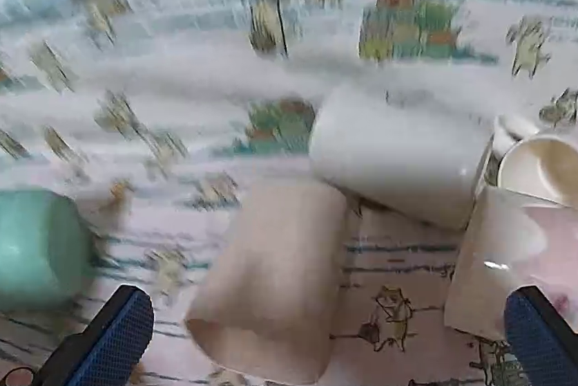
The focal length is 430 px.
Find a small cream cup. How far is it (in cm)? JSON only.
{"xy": [551, 172], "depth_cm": 26.2}
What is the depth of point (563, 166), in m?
0.255
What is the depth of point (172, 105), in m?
0.339
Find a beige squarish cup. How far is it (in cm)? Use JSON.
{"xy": [271, 297], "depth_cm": 19.3}
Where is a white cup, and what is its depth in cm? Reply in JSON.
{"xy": [399, 158], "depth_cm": 26.8}
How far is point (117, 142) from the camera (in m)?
0.363
